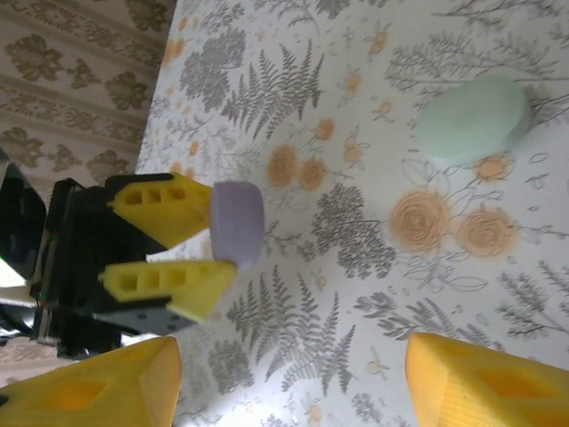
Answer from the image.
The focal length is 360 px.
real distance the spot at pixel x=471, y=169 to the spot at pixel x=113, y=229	22 cm
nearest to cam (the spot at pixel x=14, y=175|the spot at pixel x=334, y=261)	the spot at pixel x=14, y=175
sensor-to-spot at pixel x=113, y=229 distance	21 cm
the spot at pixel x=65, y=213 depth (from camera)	20 cm
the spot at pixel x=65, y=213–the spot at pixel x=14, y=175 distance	6 cm
